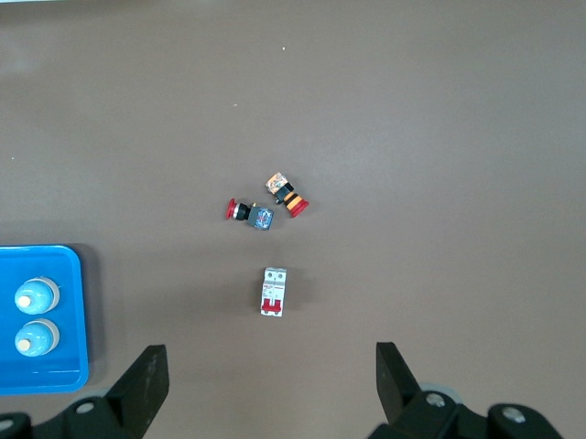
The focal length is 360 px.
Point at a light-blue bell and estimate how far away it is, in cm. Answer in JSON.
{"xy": [37, 294], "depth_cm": 60.2}
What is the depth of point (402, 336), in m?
0.646
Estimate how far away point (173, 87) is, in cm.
61.4
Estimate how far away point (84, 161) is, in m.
0.623
